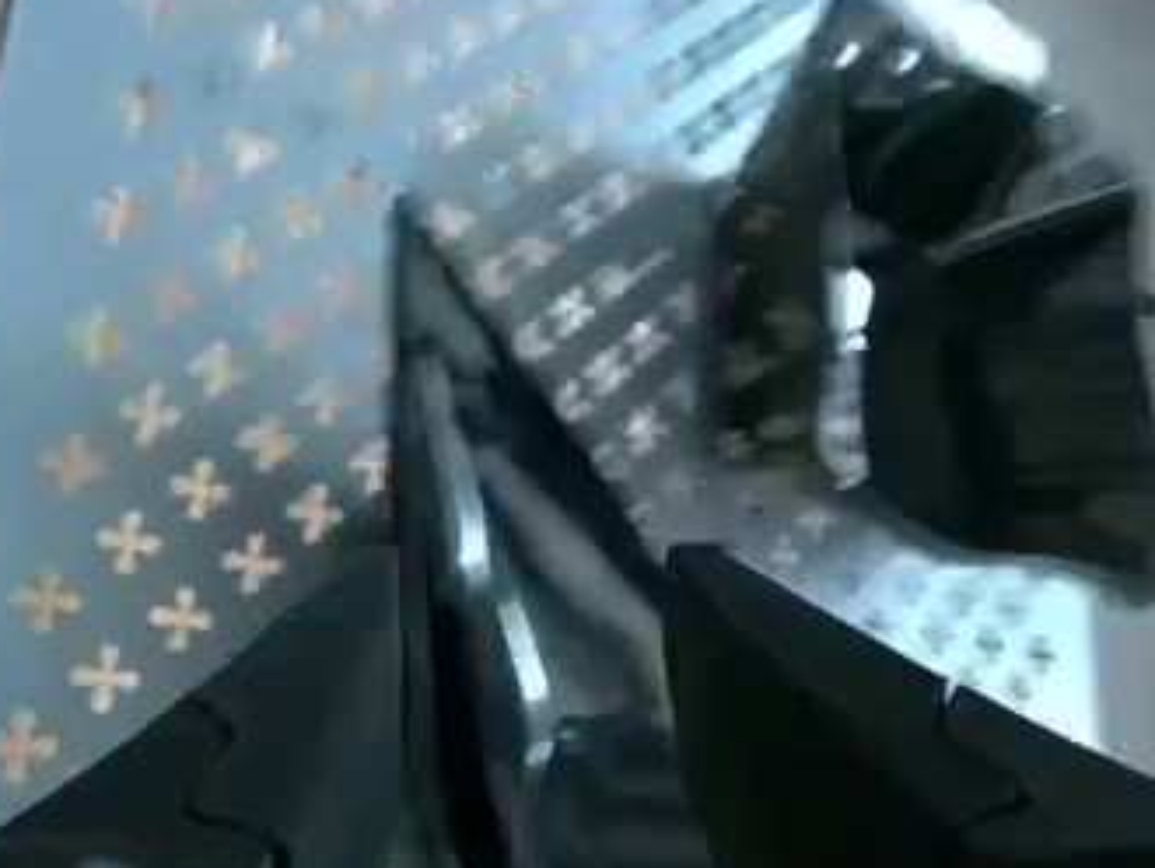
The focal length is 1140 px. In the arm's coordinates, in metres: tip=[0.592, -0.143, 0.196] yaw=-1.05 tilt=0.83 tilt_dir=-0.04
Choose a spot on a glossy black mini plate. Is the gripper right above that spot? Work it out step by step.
Glossy black mini plate: at (491, 631)
Going straight down, the gripper lands at: (474, 632)
Offset right in the image ~ 0.001 m
Offset up in the image ~ 0.000 m
Image right, in the arm's axes = (cos(yaw), sin(yaw)) = (cos(-1.05), sin(-1.05)) = (0.498, -0.867)
Image up, in the arm's axes = (-sin(yaw), cos(yaw)) = (0.867, 0.498)
Move = offset right * image right + offset up * image up = 0.001 * (0.498, -0.867) + 0.000 * (0.867, 0.498) = (0.000, -0.001) m
New position = tip + move = (0.592, -0.143) + (0.000, -0.001) = (0.592, -0.144) m
Distance to move = sqrt(0.000**2 + (-0.001)**2) = 0.001 m
Lined up (within 0.02 m)? 0.001 < 0.02, so yes
